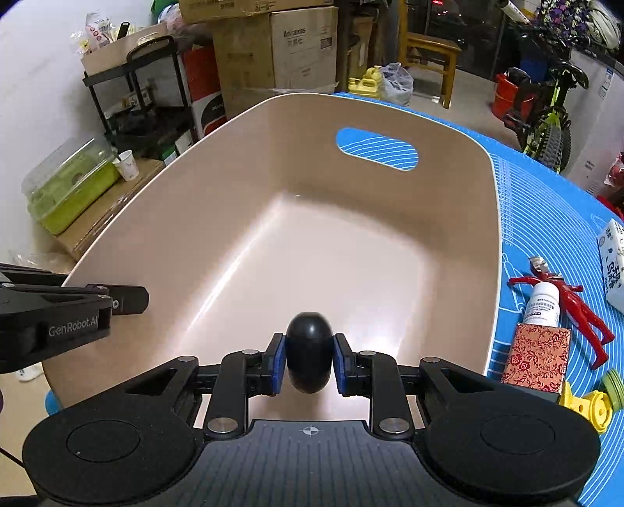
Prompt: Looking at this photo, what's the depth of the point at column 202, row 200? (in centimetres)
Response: about 21.5 cm

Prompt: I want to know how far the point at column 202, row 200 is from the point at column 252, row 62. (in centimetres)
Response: about 76.4 cm

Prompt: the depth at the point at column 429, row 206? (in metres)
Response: about 0.264 m

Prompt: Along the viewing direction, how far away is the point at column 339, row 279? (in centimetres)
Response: about 26.4 cm

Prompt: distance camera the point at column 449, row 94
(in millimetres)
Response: about 1450 mm

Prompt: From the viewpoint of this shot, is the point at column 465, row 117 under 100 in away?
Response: yep

